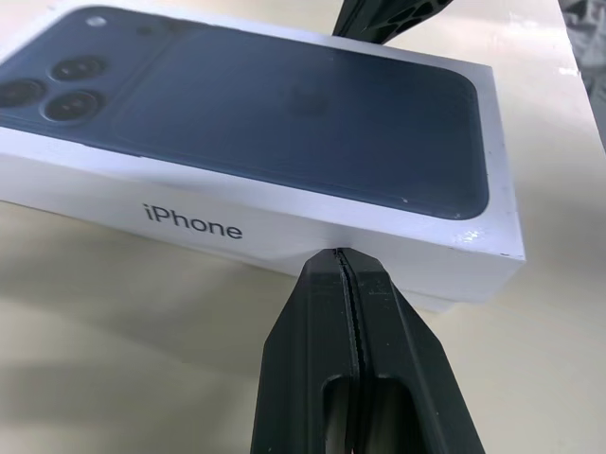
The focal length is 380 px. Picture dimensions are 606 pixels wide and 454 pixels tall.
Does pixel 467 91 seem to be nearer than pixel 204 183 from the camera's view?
No

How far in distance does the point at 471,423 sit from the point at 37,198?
0.13m

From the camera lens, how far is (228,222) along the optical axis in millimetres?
101

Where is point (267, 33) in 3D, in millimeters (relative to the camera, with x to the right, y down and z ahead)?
(-13, -73, 138)

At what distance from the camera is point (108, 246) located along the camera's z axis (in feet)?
0.39

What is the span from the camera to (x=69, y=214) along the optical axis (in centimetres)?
11.8

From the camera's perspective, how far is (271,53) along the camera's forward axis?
129 mm

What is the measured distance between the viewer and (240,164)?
0.313 ft

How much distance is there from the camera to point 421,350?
61mm

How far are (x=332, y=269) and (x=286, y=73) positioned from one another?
7.4cm

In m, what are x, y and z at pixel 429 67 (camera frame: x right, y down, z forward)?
(0.046, -0.059, 0.134)

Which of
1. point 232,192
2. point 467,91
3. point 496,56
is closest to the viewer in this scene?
point 232,192

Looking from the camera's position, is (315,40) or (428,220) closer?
(428,220)

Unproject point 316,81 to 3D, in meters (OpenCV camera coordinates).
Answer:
(0.004, -0.048, 0.120)

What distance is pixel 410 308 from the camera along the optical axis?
6.8 cm

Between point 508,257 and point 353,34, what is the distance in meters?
0.12

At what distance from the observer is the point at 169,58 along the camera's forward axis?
12.3 cm

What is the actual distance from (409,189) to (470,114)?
0.04m

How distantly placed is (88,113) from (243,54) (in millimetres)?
54

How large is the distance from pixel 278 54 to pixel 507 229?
0.09 m

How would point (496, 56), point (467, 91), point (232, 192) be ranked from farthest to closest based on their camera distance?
point (496, 56) → point (467, 91) → point (232, 192)

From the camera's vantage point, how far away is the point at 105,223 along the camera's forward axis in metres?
0.12

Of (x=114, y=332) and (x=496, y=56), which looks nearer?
(x=114, y=332)
